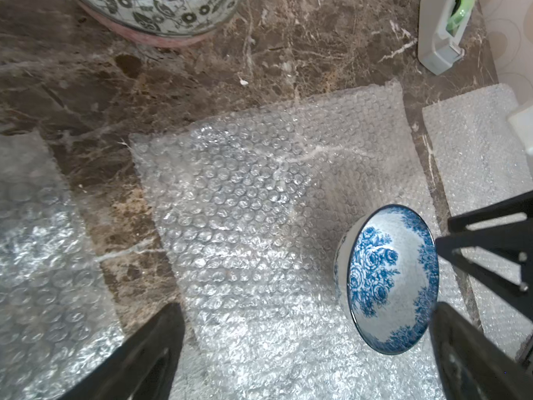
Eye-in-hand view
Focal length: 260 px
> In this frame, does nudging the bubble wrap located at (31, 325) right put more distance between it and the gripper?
No
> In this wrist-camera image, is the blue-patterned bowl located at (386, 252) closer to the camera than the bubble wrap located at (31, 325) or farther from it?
farther
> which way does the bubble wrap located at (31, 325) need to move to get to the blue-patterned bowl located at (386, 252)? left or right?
right
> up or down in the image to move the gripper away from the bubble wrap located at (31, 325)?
up
